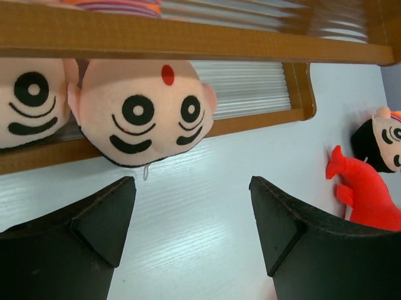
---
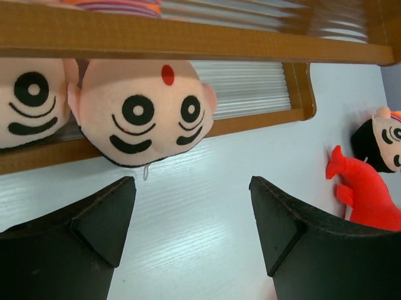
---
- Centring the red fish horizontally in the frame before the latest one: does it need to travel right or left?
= left
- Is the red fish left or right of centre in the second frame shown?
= right
